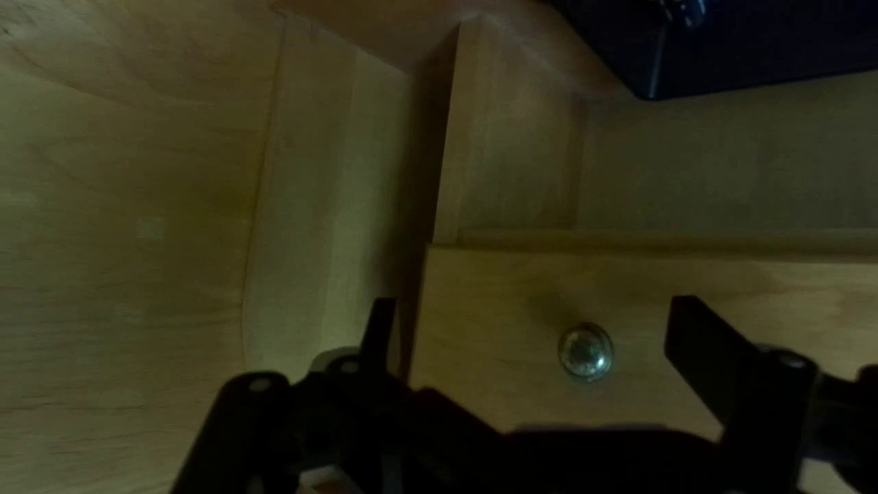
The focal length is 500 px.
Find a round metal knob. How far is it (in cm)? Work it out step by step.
Location: (585, 351)
Endpoints: (586, 322), (586, 381)
Span in the image = 381 − 322 = 59 px
Real span ≈ 2.1 cm
Depth = focal length × real span ÷ span in the image = 500 × 2.1 ÷ 59 = 17.8 cm
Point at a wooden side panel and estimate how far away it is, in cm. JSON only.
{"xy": [137, 274], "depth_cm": 26.6}
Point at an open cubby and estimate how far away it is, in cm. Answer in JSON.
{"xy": [719, 164], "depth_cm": 32.0}
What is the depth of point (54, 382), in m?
0.24
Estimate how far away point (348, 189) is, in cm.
35.2
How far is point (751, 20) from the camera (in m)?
0.26
